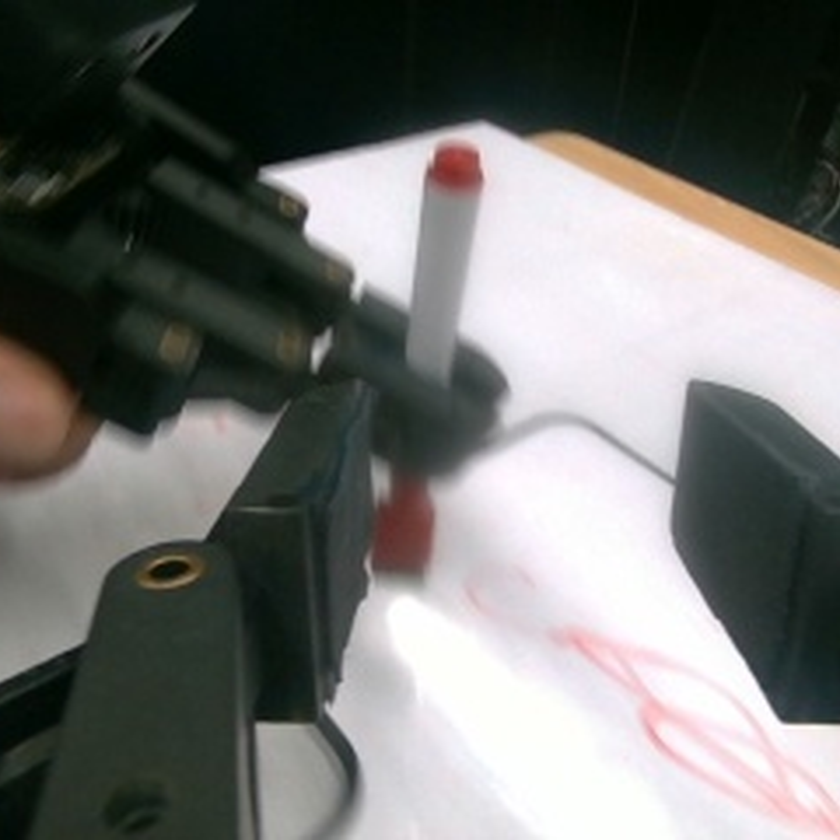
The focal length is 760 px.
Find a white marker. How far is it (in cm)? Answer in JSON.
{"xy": [453, 180], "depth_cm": 13.4}
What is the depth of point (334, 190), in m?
0.479
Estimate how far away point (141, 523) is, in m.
0.259
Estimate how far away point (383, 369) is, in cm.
15.7
